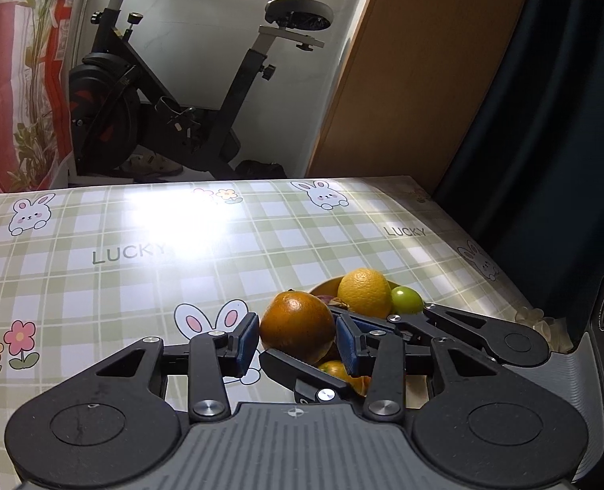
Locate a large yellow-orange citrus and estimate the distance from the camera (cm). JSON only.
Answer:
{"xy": [364, 291], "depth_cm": 27.8}

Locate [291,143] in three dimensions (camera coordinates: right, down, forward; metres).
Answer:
(-0.050, -0.472, 1.339)

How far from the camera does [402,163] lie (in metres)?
0.657

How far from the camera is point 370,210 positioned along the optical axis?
19.42 inches

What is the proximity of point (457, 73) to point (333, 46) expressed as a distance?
71.6cm

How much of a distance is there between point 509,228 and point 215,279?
0.561 m

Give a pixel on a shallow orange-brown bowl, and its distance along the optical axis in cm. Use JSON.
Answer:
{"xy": [327, 287], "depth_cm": 30.7}

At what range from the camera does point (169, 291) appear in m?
0.276

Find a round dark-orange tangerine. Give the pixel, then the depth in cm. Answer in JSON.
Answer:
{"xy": [296, 325], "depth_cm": 14.6}

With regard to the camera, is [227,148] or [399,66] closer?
[399,66]

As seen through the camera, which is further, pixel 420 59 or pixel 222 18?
pixel 222 18

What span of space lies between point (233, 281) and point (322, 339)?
18.2 centimetres

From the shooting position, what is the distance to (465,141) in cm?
59.5

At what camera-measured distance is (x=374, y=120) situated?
1.948 ft

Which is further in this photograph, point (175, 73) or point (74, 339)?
point (175, 73)

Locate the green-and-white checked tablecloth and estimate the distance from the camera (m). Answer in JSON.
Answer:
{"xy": [123, 259], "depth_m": 0.285}

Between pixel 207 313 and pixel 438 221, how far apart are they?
1.510 ft

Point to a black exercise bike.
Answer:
[151, 112]

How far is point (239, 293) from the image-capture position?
30.1 centimetres

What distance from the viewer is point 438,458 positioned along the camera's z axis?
0.135 feet

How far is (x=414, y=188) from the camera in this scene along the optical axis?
632 millimetres

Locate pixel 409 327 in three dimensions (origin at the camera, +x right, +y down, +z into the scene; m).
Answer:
(0.060, 0.046, 0.155)

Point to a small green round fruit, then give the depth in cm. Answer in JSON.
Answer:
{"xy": [406, 299], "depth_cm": 29.7}
